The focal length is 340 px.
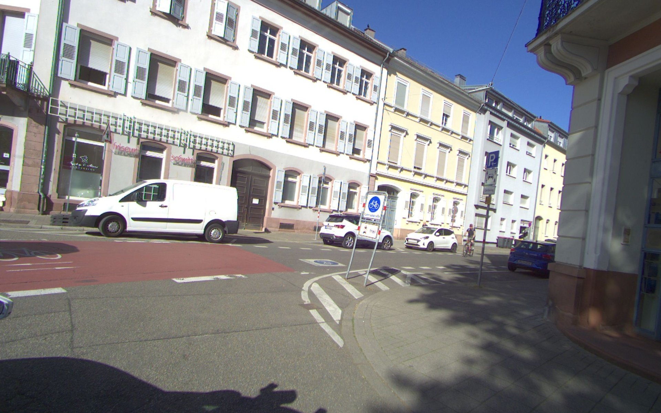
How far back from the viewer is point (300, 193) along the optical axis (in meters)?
19.7

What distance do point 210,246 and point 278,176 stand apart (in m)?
8.44

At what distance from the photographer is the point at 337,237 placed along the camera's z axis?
1550 centimetres

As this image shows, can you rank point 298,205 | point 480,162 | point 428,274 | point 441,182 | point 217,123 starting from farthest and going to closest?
point 480,162
point 441,182
point 298,205
point 217,123
point 428,274

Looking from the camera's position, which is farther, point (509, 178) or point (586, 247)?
point (509, 178)

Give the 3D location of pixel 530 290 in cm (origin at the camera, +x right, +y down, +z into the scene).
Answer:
(536, 195, 917)

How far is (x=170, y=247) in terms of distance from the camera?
30.9 ft

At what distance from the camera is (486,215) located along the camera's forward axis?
107ft

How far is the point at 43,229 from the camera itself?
1062 cm

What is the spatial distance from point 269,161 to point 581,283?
51.2ft

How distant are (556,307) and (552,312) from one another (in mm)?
98

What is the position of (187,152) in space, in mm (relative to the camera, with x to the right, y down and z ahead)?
(-6750, -2834, 15816)

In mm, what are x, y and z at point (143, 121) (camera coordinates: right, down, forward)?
(-8128, -3898, 14602)

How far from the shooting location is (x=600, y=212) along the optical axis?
485 centimetres

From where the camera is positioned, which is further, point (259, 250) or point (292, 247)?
point (292, 247)

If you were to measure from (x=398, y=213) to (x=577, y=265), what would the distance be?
2001cm

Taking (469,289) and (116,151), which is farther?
(116,151)

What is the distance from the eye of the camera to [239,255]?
9.52 m

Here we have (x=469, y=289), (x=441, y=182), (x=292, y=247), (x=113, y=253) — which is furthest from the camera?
(x=441, y=182)

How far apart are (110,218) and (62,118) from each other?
6188 mm

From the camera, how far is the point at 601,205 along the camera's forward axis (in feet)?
15.9

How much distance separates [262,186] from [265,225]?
2.07 meters

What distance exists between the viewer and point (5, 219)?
36.8ft
